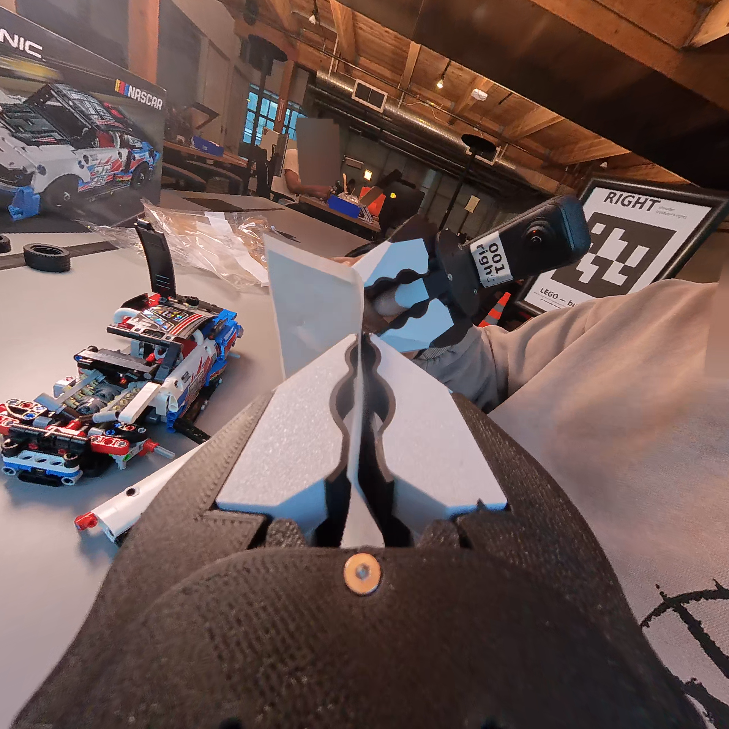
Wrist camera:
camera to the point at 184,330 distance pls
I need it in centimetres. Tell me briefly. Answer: The range from the camera to the point at 184,330 is 27.7 cm.
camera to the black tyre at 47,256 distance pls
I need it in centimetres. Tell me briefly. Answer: The range from the camera to the black tyre at 47,256 is 39.2 cm.
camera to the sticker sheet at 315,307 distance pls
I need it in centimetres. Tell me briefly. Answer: The range from the camera to the sticker sheet at 315,307 is 15.5 cm.
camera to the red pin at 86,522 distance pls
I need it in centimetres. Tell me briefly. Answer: The range from the camera to the red pin at 86,522 is 17.5 cm.
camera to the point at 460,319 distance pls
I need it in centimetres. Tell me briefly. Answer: The range from the camera to the point at 460,319 is 24.2 cm.
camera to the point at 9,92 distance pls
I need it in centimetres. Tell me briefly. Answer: The range from the camera to the point at 9,92 is 38.8 cm.
